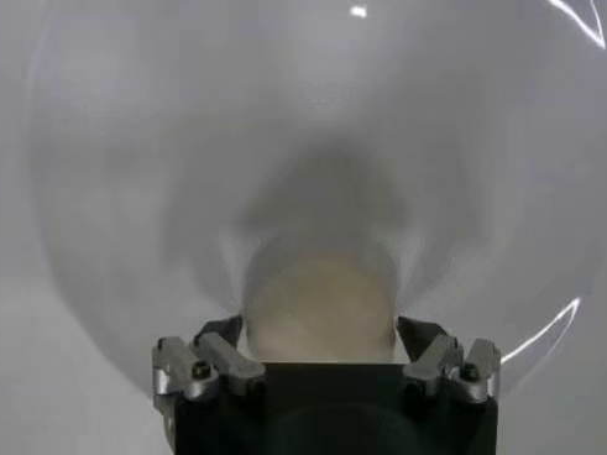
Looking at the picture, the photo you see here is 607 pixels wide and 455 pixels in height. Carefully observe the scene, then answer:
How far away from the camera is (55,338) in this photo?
0.753 feet

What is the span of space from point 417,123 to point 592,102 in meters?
0.10

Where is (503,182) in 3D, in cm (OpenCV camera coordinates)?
(11.7, -2.6, 23.5)

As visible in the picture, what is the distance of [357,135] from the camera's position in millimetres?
228

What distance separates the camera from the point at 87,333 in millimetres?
229

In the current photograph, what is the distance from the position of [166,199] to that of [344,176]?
0.10 metres

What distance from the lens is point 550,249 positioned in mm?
239

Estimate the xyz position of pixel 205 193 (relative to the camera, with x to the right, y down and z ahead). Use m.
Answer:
(-0.055, -0.019, 0.226)

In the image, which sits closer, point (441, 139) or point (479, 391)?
point (479, 391)

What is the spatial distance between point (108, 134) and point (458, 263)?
0.688 feet

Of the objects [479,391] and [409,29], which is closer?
[479,391]

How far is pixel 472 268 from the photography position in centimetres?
23.8

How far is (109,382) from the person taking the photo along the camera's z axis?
23.3 cm

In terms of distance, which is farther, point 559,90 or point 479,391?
point 559,90

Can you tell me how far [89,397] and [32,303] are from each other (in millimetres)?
63

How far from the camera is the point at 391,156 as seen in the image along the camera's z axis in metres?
0.23

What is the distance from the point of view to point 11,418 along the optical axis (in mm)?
231

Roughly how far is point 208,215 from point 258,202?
0.097 ft

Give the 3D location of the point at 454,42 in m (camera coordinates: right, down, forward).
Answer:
(0.084, -0.103, 0.226)

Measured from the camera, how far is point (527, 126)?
0.23 m

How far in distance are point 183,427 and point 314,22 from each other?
7.98 inches
